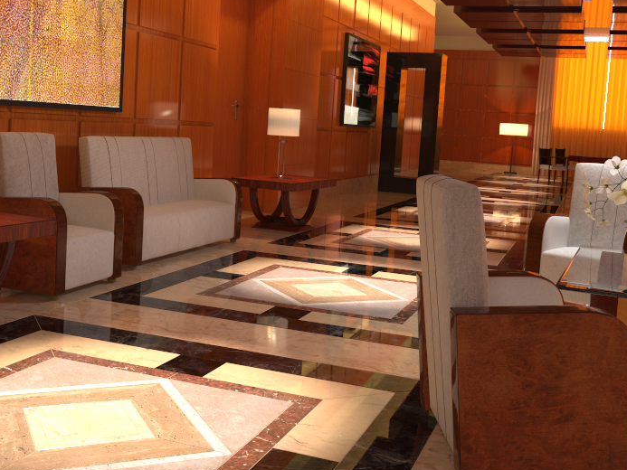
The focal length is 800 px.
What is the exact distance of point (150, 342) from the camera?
13.1ft

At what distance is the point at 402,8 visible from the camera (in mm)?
15700

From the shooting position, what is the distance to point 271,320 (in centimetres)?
459

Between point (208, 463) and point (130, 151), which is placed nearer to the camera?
point (208, 463)

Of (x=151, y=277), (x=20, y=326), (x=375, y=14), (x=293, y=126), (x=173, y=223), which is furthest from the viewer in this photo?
(x=375, y=14)

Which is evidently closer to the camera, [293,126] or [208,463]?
[208,463]

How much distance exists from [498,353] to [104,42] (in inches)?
188

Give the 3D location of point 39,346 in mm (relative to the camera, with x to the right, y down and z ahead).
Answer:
(-1296, 527, 3785)

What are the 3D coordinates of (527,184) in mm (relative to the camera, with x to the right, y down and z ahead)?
(5084, -1205, 19241)

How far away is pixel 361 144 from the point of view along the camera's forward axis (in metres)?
13.8

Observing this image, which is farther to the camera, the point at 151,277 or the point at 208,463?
the point at 151,277

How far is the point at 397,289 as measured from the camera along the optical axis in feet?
18.7

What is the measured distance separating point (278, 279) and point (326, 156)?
646 cm

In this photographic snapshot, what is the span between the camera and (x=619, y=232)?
18.3 ft

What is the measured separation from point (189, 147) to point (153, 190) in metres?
0.79

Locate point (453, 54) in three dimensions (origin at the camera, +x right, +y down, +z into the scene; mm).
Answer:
(4419, -5692, 25144)

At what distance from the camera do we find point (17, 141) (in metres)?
4.88

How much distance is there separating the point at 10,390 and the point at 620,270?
2878 millimetres

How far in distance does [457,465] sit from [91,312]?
2.57 meters

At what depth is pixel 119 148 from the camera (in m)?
6.18

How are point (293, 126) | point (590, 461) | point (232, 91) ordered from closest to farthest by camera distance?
point (590, 461), point (293, 126), point (232, 91)

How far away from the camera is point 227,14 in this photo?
9.22 meters

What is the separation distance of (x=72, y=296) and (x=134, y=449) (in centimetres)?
230
